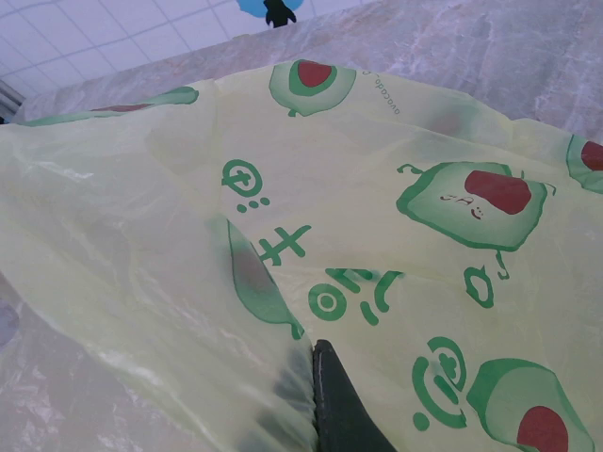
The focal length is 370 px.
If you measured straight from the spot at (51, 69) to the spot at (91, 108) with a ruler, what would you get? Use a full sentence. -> From the spot at (51, 69) to the spot at (91, 108) it is 0.157 m.
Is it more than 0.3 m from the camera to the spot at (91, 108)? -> Yes
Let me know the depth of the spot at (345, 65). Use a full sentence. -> From the viewpoint of this photo, the spot at (345, 65) is 0.379 m away.
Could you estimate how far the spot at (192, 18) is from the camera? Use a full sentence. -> The z-distance from the camera to the spot at (192, 18) is 0.498 m.
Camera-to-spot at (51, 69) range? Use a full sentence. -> Relative to the camera, the spot at (51, 69) sits at a depth of 0.619 m.
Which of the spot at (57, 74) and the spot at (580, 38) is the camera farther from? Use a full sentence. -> Of the spot at (57, 74) and the spot at (580, 38), the one sitting further away is the spot at (57, 74).
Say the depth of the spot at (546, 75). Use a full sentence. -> The range from the camera to the spot at (546, 75) is 0.285 m.
